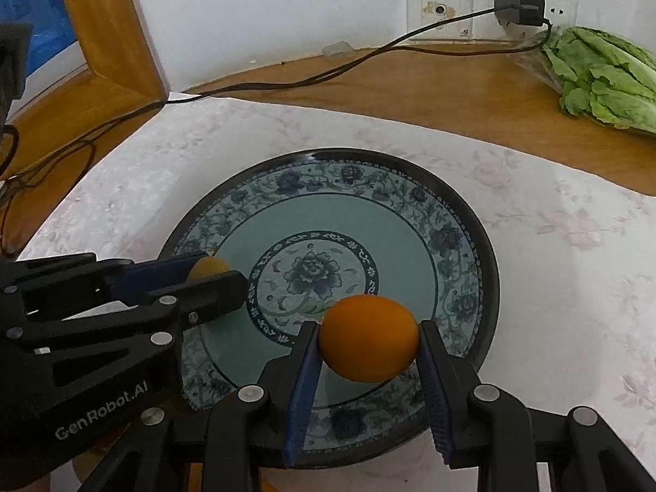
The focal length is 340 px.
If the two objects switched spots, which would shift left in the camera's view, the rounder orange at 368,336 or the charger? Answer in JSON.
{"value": "the charger"}
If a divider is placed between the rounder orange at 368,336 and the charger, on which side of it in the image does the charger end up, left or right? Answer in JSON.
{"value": "right"}
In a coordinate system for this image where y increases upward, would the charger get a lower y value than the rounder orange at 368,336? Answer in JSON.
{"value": "no"}
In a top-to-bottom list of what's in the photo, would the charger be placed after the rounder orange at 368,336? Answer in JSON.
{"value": "no"}
